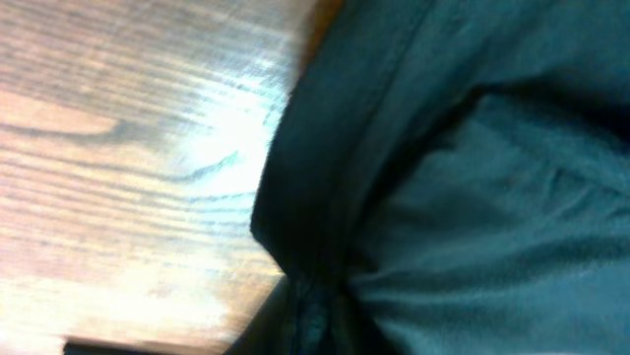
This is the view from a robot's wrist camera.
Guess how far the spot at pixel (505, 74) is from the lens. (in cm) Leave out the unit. 9.3
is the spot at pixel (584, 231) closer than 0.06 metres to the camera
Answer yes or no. No
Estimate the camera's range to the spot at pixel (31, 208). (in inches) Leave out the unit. 5.4
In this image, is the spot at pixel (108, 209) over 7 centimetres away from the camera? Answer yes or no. Yes
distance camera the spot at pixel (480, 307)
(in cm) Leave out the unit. 14.6
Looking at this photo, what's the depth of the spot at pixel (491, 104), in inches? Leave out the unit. 3.8
